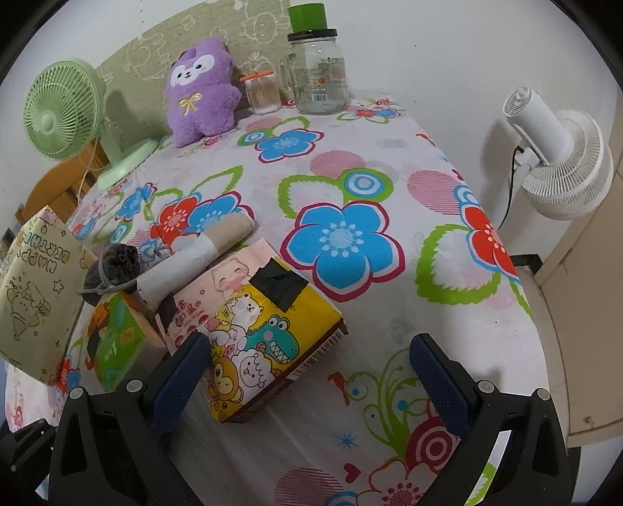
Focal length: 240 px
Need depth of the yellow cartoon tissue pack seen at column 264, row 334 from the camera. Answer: ~10.0 centimeters
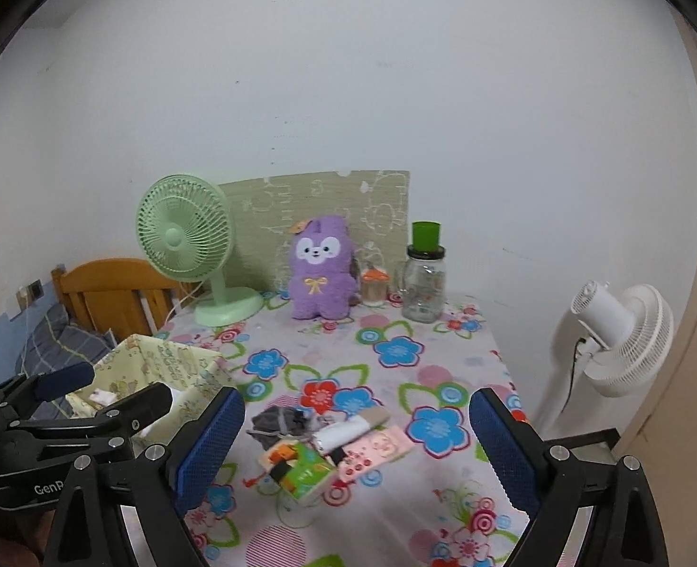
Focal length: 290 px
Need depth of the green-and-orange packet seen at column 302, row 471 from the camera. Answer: ~24.2 centimeters
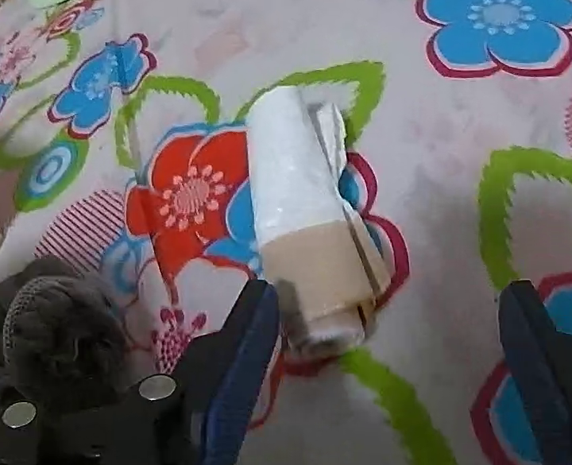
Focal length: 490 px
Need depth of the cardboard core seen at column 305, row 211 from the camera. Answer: ~14.6 centimeters
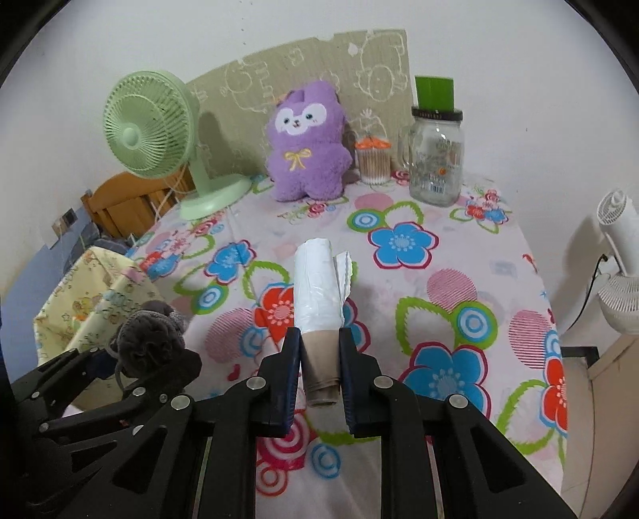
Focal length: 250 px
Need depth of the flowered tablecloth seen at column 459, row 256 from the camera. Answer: ~24.4 centimeters
